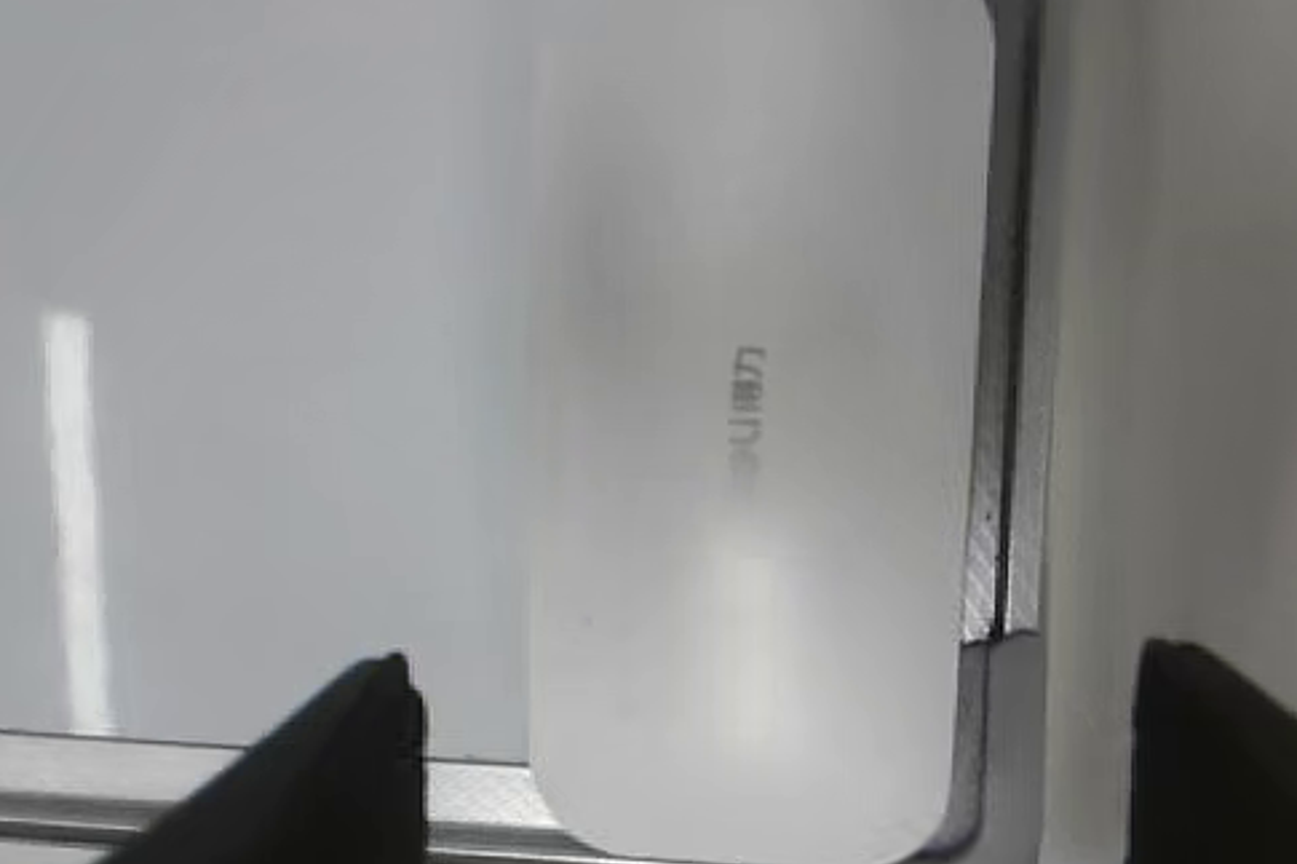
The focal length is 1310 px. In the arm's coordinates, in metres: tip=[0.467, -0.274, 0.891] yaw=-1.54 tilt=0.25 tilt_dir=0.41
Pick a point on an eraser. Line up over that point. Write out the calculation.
Eraser: at (755, 394)
Going straight down, the gripper lands at: (808, 541)
Gap right in the image ~ -0.008 m
Gap up in the image ~ 0.021 m
Image right, in the arm's axes = (cos(yaw), sin(yaw)) = (cos(-1.54), sin(-1.54)) = (0.031, -1.000)
Image up, in the arm's axes = (-sin(yaw), cos(yaw)) = (1.000, 0.031)
Move = gap right * image right + gap up * image up = -0.008 * (0.031, -1.000) + 0.021 * (1.000, 0.031) = (0.021, 0.009) m
New position = tip + move = (0.467, -0.274) + (0.021, 0.009) = (0.488, -0.265) m
Length of the move = sqrt(0.021**2 + 0.009**2) = 0.023 m
Lined up before moving (within 0.02 m)? 0.023 >= 0.02, so no
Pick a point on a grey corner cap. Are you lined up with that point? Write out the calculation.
Grey corner cap: at (980, 795)
Going straight down, the gripper lands at: (808, 541)
Gap right in the image ~ 0.027 m
Gap up in the image ~ -0.045 m
Image right, in the arm's axes = (cos(yaw), sin(yaw)) = (cos(-1.54), sin(-1.54)) = (0.031, -1.000)
Image up, in the arm's axes = (-sin(yaw), cos(yaw)) = (1.000, 0.031)
Move = gap right * image right + gap up * image up = 0.027 * (0.031, -1.000) + (-0.045) * (1.000, 0.031) = (-0.044, -0.028) m
New position = tip + move = (0.467, -0.274) + (-0.044, -0.028) = (0.423, -0.302) m
Length of the move = sqrt((-0.044)**2 + (-0.028)**2) = 0.052 m
Lined up (within 0.02 m)? 0.052 >= 0.02, so no
